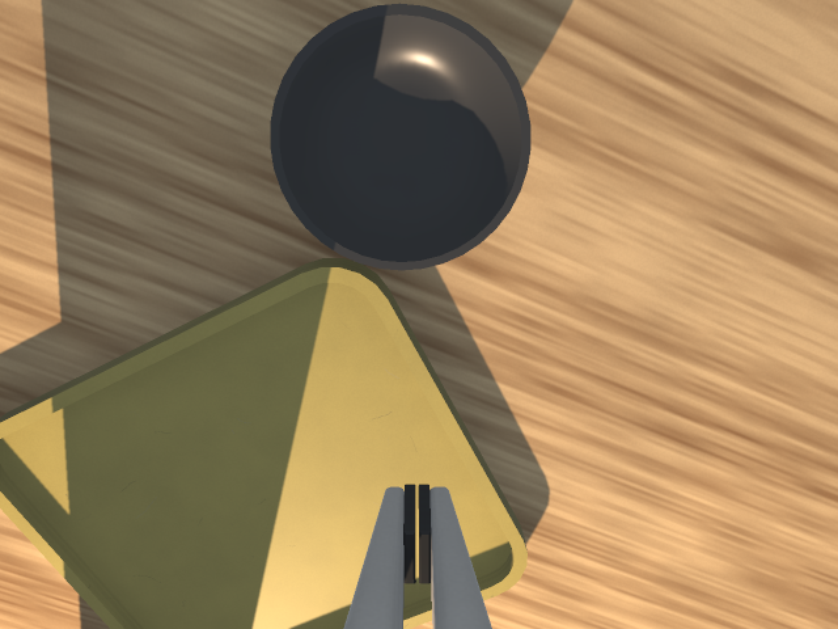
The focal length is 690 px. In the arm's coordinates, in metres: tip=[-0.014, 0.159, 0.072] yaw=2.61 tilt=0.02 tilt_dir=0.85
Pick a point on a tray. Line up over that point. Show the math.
Tray: pixel (250, 463)
Spot straight below the gripper: (417, 291)
Gap right in the picture ≈ -0.071 m
Gap up in the picture ≈ -0.075 m
Picture right, in the arm's axes = (cos(yaw), sin(yaw)) = (cos(2.61), sin(2.61)) = (-0.862, 0.507)
Picture up, in the arm's axes = (-sin(yaw), cos(yaw)) = (-0.507, -0.862)
Move = gap right · picture right + gap up · picture up = -0.071 · (-0.862, 0.507) + (-0.075) · (-0.507, -0.862) = (0.099, 0.029) m
Target = tip + move = (-0.014, 0.159) + (0.099, 0.029) = (0.085, 0.188) m
Length of the move = √(0.099² + 0.029²) = 0.103 m
Lined up already (within 0.02 m)? 0.103 ≥ 0.02, so no
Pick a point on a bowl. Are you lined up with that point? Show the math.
Bowl: pixel (400, 136)
Spot straight below the gripper: (417, 291)
Gap right in the picture ≈ -0.005 m
Gap up in the picture ≈ 0.058 m
Picture right, in the arm's axes = (cos(yaw), sin(yaw)) = (cos(2.61), sin(2.61)) = (-0.862, 0.507)
Picture up, in the arm's axes = (-sin(yaw), cos(yaw)) = (-0.507, -0.862)
Move = gap right · picture right + gap up · picture up = -0.005 · (-0.862, 0.507) + 0.058 · (-0.507, -0.862) = (-0.025, -0.053) m
Target = tip + move = (-0.014, 0.159) + (-0.025, -0.053) = (-0.039, 0.106) m
Length of the move = √((-0.025)² + (-0.053)²) = 0.059 m
Lined up (within 0.02 m)? 0.059 ≥ 0.02, so no
